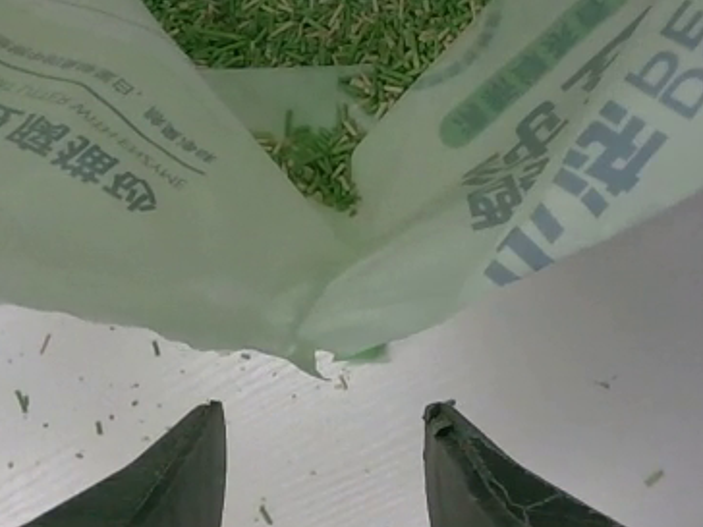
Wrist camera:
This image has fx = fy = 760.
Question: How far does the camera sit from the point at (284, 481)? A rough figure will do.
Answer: The point at (284, 481) sits about 12 in away.

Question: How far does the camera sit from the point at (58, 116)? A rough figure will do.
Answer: The point at (58, 116) sits about 7 in away.

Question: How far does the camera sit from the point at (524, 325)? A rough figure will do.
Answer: The point at (524, 325) sits about 11 in away.

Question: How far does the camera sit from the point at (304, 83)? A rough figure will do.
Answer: The point at (304, 83) sits about 10 in away.

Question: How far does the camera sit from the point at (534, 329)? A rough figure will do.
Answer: The point at (534, 329) sits about 11 in away.

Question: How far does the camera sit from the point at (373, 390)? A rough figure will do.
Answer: The point at (373, 390) sits about 12 in away.

